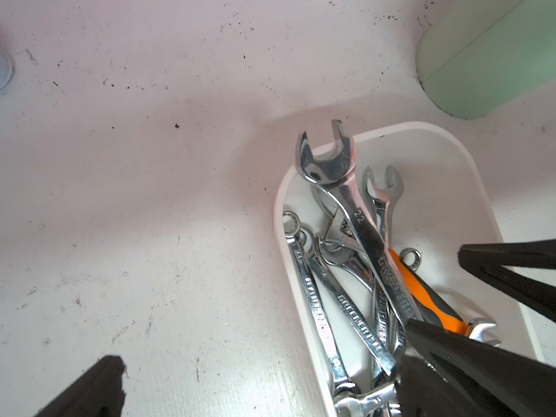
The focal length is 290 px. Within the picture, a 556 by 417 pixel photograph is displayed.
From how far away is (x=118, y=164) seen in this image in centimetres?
23.9

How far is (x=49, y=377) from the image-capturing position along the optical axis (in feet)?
0.687

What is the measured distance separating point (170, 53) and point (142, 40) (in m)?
0.027

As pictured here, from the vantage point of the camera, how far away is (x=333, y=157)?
214 mm

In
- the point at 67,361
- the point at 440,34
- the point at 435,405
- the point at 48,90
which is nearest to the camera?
the point at 435,405

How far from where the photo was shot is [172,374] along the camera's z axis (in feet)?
0.745

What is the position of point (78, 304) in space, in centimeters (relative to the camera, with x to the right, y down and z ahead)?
(-16.1, 7.3, 22.0)

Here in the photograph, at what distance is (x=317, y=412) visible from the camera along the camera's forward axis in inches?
9.73

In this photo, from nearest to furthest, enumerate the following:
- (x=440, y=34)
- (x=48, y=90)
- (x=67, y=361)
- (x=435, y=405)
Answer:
(x=435, y=405) → (x=67, y=361) → (x=48, y=90) → (x=440, y=34)

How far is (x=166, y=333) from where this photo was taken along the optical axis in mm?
230

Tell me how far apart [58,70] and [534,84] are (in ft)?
1.336

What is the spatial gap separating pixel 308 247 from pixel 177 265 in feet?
0.376

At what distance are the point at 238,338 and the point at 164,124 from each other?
0.187m

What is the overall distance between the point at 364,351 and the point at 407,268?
3.13 inches

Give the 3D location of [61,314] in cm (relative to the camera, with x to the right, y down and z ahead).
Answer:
(-17.3, 7.9, 21.6)

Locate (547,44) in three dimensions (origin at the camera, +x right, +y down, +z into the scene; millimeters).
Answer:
(197, -113, 227)

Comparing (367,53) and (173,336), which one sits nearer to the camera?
(173,336)

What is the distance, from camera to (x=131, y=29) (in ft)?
0.842

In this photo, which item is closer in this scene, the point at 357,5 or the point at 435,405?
the point at 435,405

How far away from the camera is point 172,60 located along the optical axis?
0.261 meters

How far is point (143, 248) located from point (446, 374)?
0.223 m

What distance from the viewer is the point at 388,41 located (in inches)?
12.15
